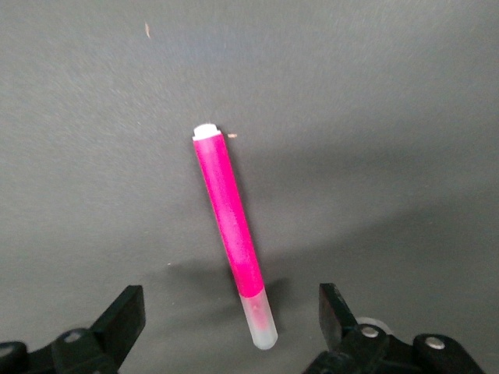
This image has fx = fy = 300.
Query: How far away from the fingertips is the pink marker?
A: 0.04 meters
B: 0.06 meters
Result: A
